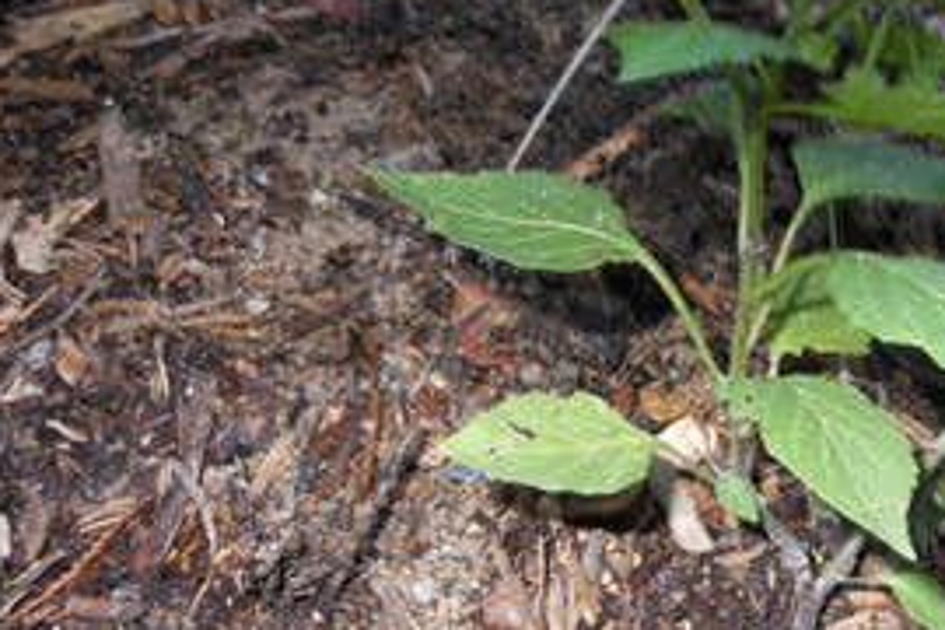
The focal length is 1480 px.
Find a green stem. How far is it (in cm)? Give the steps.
Location: (750, 222)
Edge pixels: (736, 379), (757, 92)
Size in the image = sqrt((757 - 736)^2 + (379 - 92)^2) = 288 px
Physical size ≈ 6.1 cm
Distance from the camera = focal length * physical size / size in the image = 1480 * 6.1 / 288 = 31.3 cm
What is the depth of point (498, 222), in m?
0.279
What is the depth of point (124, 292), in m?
0.300
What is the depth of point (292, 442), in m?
0.289
